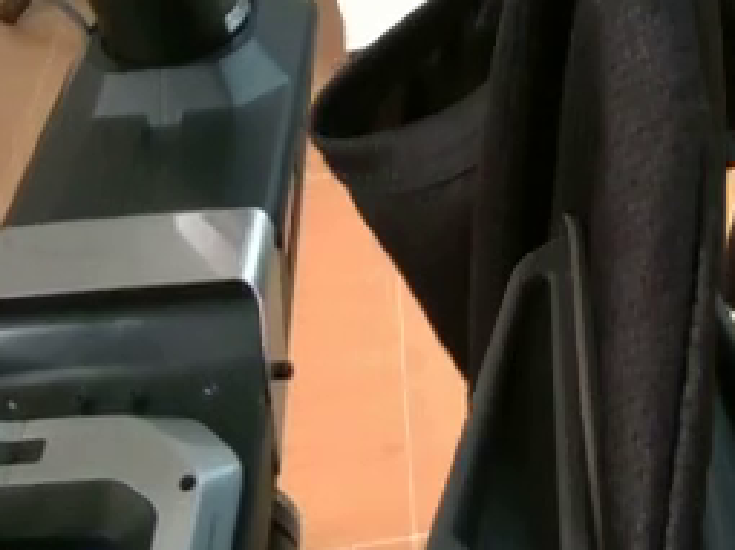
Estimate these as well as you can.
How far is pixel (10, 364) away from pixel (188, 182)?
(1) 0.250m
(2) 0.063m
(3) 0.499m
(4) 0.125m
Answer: 4
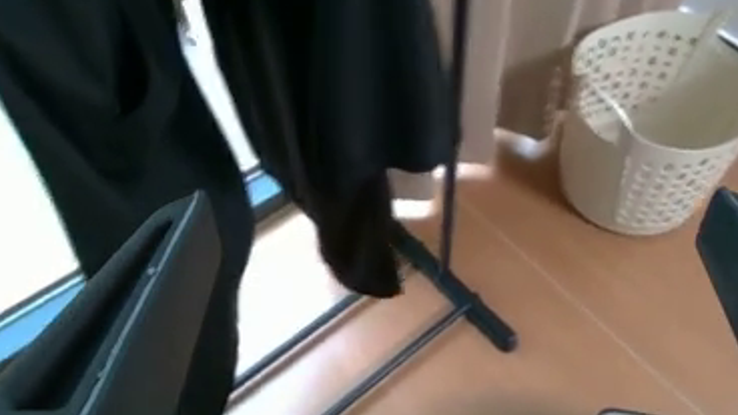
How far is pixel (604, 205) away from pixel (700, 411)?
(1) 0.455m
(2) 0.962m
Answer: 1
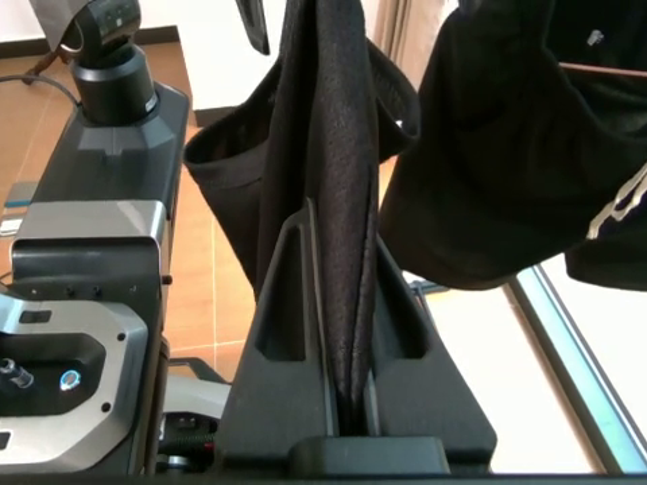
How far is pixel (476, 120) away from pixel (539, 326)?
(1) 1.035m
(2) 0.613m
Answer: 1
